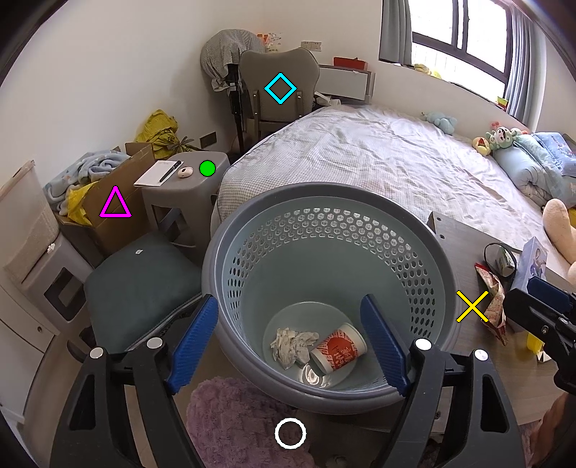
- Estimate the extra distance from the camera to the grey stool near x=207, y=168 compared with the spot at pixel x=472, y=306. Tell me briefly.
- It's 50 centimetres farther away.
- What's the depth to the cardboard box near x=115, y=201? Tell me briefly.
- 64 centimetres.
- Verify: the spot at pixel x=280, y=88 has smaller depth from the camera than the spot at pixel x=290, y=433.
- No.
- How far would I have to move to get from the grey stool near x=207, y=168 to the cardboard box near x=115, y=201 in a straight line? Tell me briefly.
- About 40 centimetres apart.
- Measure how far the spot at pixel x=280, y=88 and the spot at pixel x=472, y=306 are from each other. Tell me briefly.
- That's roughly 130 centimetres.
